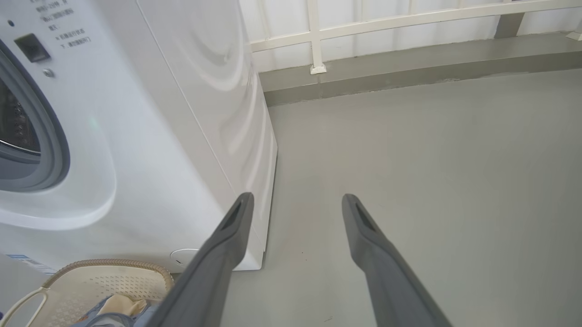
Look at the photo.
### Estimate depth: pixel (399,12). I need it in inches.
33.7 inches

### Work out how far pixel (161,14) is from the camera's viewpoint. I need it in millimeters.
216 millimeters

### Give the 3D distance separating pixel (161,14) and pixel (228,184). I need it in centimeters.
21.8 centimeters

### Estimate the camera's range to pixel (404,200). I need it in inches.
20.5 inches

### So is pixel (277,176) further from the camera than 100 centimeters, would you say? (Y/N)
N

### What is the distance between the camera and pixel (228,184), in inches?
13.2 inches

